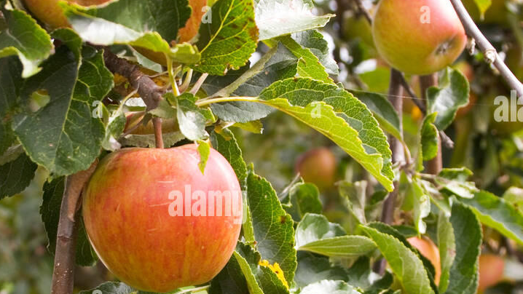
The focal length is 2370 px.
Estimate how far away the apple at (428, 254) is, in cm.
146.9
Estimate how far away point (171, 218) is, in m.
1.056
